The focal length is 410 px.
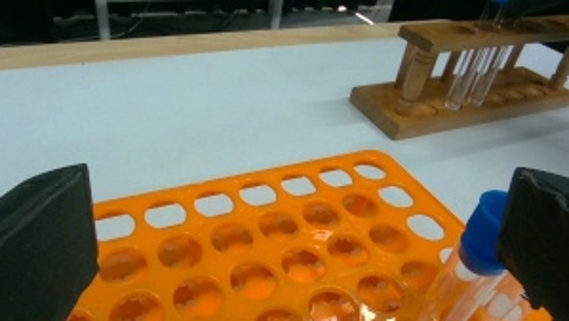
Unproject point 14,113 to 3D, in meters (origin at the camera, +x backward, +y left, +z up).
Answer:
(-0.299, 0.206, 0.036)

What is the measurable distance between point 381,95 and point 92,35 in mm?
1861

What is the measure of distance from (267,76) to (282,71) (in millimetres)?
23

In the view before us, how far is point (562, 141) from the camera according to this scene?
1.286ft

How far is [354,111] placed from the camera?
0.380m

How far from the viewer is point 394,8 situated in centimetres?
161.2

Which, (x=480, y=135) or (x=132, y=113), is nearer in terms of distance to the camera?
(x=132, y=113)

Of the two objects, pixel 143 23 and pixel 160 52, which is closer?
pixel 160 52

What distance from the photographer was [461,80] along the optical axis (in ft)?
1.209

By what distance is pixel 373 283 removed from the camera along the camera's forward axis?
0.565 feet

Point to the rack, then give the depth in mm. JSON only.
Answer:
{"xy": [254, 261], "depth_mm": 166}

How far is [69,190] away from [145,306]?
0.286 ft

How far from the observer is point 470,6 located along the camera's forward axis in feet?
4.288

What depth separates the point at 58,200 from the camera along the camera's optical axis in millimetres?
70

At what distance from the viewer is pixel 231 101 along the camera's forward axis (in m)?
0.359

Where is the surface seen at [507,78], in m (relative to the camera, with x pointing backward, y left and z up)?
(-0.454, -0.235, 0.087)

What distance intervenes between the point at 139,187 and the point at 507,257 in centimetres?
22.0

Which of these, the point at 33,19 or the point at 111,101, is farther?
the point at 33,19

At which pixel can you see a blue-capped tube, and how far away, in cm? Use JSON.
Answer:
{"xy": [474, 244], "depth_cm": 10.6}
